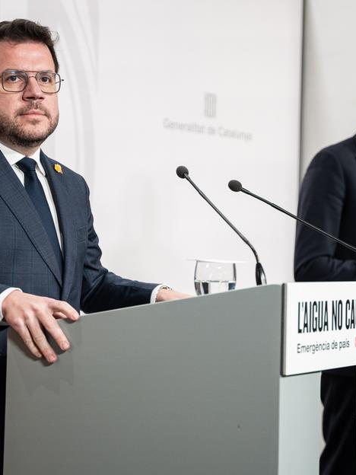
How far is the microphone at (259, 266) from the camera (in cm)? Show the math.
Opposite edges: (182, 165), (267, 282)
Physical size parallel to the image plane ~ 30.9 cm
Size in the image = sqrt((267 - 182)**2 + (282 - 165)**2) = 145 px
Focal length ~ 830 px
Depth = focal length * physical size / size in the image = 830 * 30.9 / 145 = 176.9 cm
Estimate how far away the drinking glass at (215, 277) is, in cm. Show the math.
Opposite edges: (193, 277), (237, 277)
Physical size parallel to the image plane ~ 11.2 cm
Size in the image = 237 - 193 = 44 px
Depth = focal length * physical size / size in the image = 830 * 11.2 / 44 = 211.3 cm
